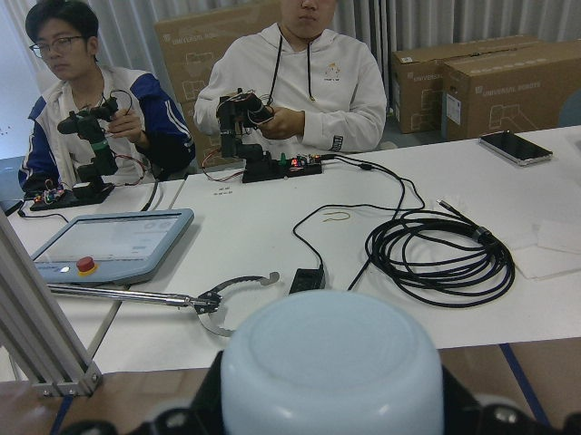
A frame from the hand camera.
What is the Euclidean distance between the spot at 22,392 and the spot at 409,326 (metres)? Number only.

0.532

What is the Euclidean distance between the spot at 85,401 and the spot at 265,156 (metres)? Number only.

0.691

What is the Euclidean distance between the spot at 157,170 and the spot at 500,54 (metres)? Number only.

2.210

Which is farther out, the spot at 157,170 or the spot at 500,54?

spot at 500,54

Tell me: the spot at 85,401 or the spot at 54,122, which is nearer the camera?

spot at 85,401

How far back is the spot at 265,156 relative to the spot at 409,326, as seen by the camera (metres)? Number only.

0.912

Can you tell how far the spot at 22,392 is from the camera (metres)? Number only.

0.486

